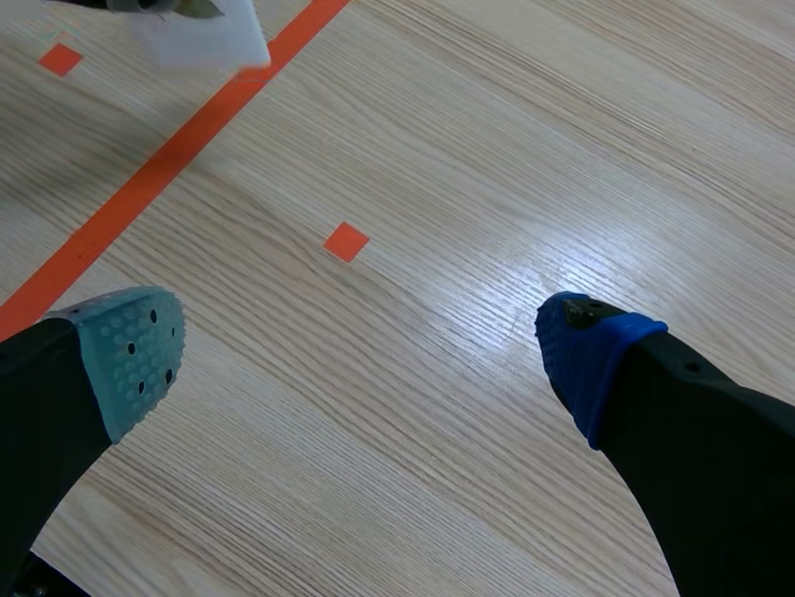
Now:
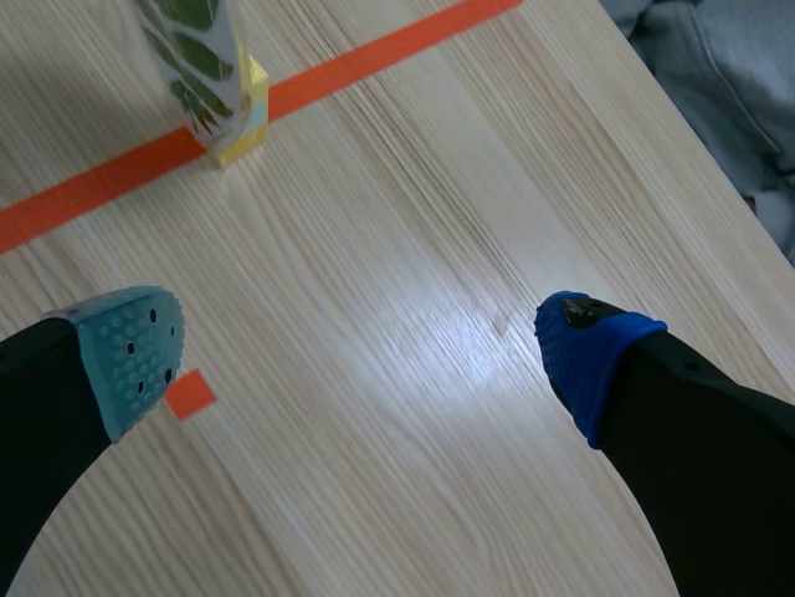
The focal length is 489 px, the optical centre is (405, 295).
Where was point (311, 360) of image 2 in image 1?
[425, 181]
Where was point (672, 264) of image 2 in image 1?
[680, 20]
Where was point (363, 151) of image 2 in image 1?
[389, 23]
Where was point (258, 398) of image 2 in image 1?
[398, 220]
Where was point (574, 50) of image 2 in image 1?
out of view
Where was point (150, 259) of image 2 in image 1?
[268, 150]
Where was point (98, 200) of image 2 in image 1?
[210, 123]
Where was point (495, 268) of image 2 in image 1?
[534, 70]
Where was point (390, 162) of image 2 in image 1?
[414, 23]
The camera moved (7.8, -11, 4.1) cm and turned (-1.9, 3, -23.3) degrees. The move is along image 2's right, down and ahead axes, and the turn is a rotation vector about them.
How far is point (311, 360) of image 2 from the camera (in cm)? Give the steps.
In image 1: (425, 181)
Lens distortion: small
Without the rotation = (425, 181) rotated by (1.9, -3, 23.3) degrees = (447, 177)
Shift in y = 177 − 360 = -183 px
Pixels from centre = 177 − 295 = -118 px
Depth = (focal length × move down − pixels from centre × move ahead) / shift = (489 × (-11) − (-118) × 4.1) / (-183) = (-5379 − (-483.8)) / (-183) = -4895.2 / (-183) = 26.7 cm
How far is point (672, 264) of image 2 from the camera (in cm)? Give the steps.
In image 1: (680, 20)
Lens distortion: small
Without the rotation = (680, 20) rotated by (1.9, -3, 23.3) degrees = (738, 133)
Shift in y = 133 − 264 = -131 px
Pixels from centre = 133 − 295 = -162 px
Depth = (focal length × move down − pixels from centre × move ahead) / shift = (489 × (-11) − (-162) × 4.1) / (-131) = (-5379 − (-664.2)) / (-131) = -4714.8 / (-131) = 36.0 cm
